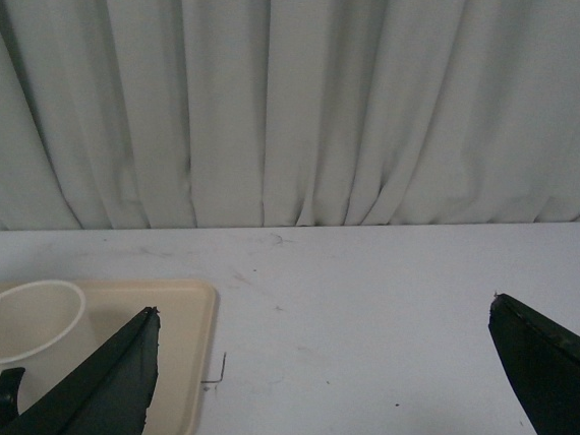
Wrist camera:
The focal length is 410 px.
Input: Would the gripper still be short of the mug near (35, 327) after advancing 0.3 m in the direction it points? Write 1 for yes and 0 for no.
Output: 0
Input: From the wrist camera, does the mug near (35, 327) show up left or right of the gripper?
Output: Left.
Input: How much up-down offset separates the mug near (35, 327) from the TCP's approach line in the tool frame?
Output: Down 0.202 m.
